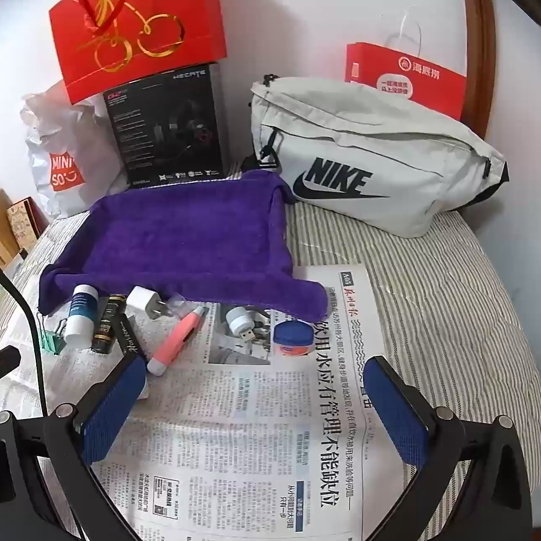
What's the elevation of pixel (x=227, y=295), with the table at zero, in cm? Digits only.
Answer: 1.5
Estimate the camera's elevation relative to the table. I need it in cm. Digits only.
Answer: 22.9
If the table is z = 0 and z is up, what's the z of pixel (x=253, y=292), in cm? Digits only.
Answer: 2.1
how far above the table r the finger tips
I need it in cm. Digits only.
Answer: 10.7
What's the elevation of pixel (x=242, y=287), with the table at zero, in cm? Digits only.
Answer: 2.7
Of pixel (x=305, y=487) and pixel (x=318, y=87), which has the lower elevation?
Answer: pixel (x=305, y=487)
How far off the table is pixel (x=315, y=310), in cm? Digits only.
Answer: 1.7
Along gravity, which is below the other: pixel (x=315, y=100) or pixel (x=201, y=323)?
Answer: pixel (x=201, y=323)
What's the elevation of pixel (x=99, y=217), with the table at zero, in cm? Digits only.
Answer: 2.4
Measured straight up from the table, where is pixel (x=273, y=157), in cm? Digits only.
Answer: 7.9
